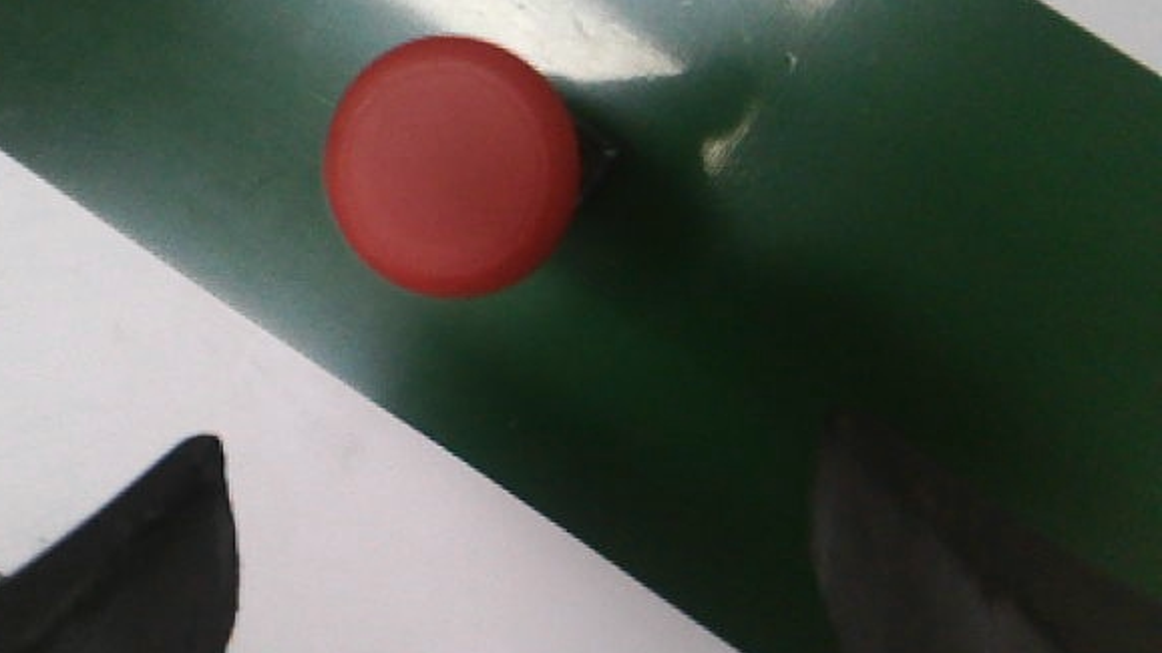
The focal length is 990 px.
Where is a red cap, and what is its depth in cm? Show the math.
Position in the image: (453, 161)
Edge pixels: (452, 39), (452, 296)
Size in the image = 296 - 39 = 257 px
Real size: about 3.1 cm
Distance from the camera = focal length * real size / size in the image = 990 * 3.1 / 257 = 11.9 cm
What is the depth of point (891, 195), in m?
0.205
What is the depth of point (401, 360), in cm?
22.2
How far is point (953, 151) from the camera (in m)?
0.202
